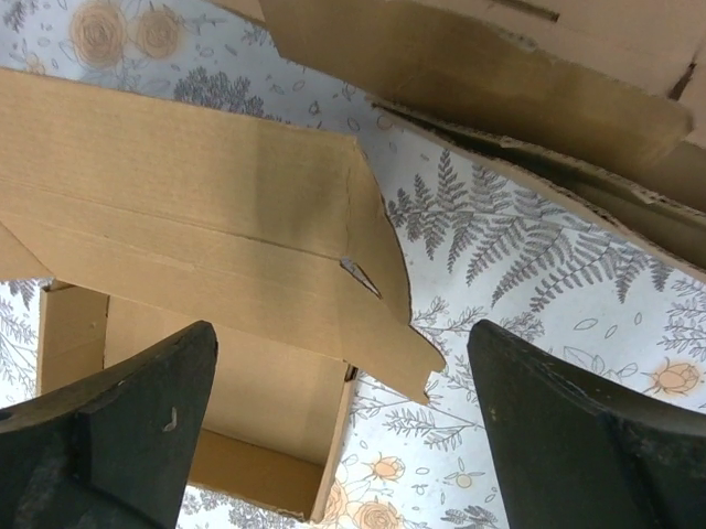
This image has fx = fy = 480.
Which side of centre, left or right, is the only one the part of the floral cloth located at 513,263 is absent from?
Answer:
left
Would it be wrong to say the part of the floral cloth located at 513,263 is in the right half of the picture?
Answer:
no
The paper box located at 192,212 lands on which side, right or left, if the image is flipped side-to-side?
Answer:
right
